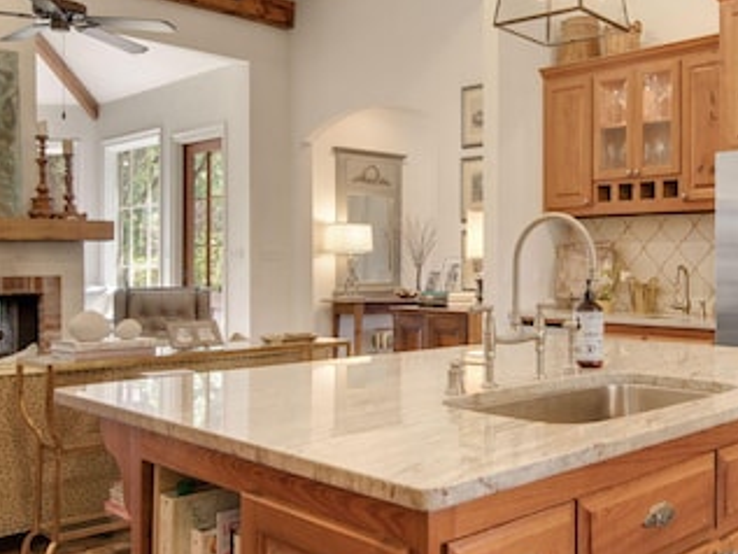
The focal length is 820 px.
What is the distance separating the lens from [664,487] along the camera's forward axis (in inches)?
58.4

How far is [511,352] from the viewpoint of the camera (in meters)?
2.69

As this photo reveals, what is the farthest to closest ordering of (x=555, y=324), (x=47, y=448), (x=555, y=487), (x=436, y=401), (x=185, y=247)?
(x=185, y=247) > (x=555, y=324) > (x=47, y=448) > (x=436, y=401) > (x=555, y=487)

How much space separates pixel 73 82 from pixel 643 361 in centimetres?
941

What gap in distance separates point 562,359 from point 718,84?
2.30 meters

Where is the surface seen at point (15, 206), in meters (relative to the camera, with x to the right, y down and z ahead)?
(-2.56, -0.53, 6.51)

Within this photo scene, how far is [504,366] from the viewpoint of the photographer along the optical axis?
2332 mm

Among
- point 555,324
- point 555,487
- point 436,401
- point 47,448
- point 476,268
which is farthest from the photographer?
point 476,268

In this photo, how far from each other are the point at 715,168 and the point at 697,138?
39 centimetres

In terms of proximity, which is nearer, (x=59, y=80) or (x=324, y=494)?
(x=324, y=494)

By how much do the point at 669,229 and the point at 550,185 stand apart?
76 centimetres

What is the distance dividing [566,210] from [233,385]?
122 inches

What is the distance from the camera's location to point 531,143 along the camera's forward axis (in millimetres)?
4893

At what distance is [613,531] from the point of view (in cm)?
138

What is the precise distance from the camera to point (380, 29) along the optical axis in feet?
22.3

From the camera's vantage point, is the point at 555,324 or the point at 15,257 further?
the point at 15,257

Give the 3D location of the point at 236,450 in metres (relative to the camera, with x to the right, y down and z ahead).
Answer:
(-0.22, 0.30, 1.47)

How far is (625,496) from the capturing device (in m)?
1.40

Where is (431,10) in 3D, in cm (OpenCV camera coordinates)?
(50, -208, 634)

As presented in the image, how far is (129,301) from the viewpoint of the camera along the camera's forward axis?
22.5 ft

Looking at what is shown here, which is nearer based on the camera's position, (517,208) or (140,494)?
(140,494)

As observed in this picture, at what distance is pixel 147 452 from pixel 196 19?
6025 mm

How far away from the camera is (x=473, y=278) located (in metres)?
6.26
